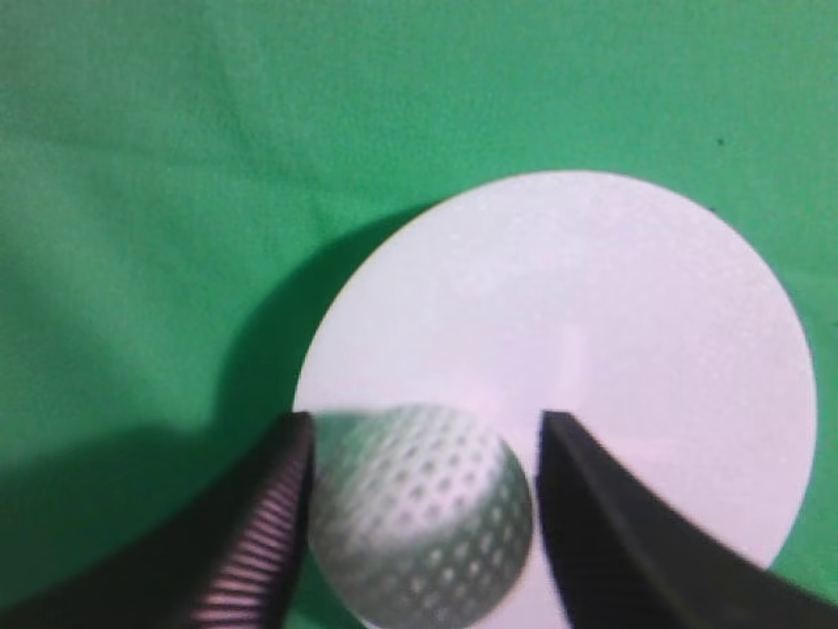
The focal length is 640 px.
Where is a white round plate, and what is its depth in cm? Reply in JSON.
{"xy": [592, 295], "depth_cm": 14.8}
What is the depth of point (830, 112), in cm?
15.2
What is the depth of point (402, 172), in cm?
15.7
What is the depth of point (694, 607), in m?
0.064
